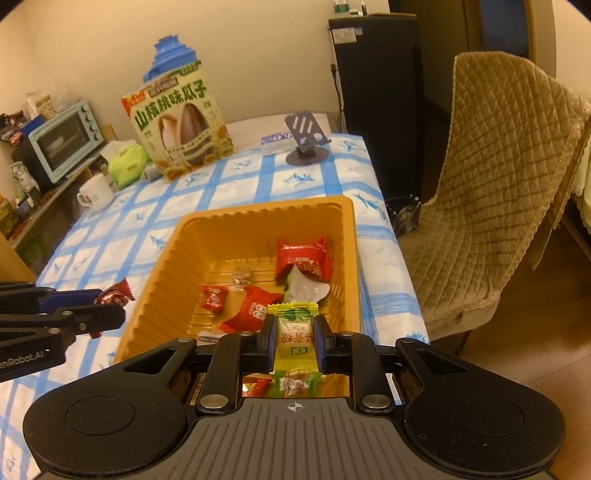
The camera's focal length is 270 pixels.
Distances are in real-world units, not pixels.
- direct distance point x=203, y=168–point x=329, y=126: 330mm
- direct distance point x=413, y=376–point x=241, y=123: 897mm
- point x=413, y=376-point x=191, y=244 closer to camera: Point x=413, y=376
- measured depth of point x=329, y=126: 646mm
